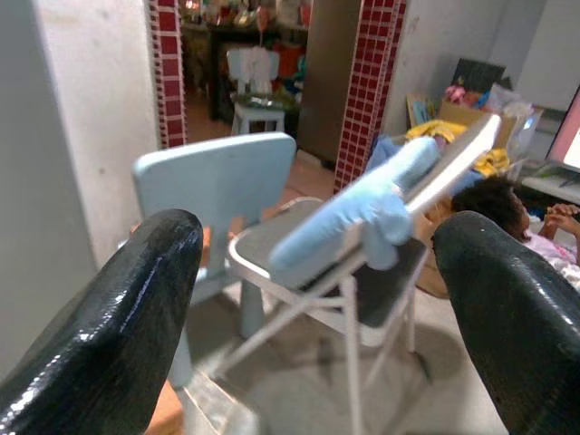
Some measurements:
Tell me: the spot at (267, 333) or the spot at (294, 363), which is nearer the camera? The spot at (267, 333)
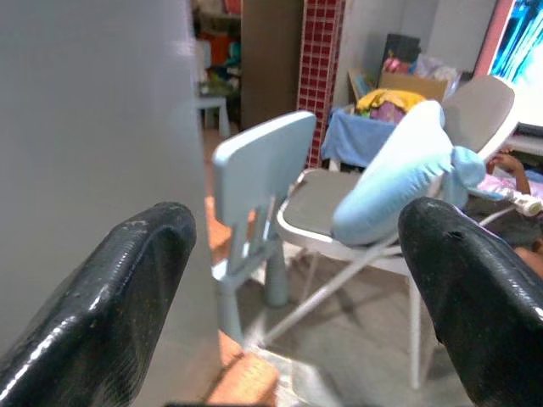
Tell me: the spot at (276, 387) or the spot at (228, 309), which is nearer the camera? The spot at (276, 387)
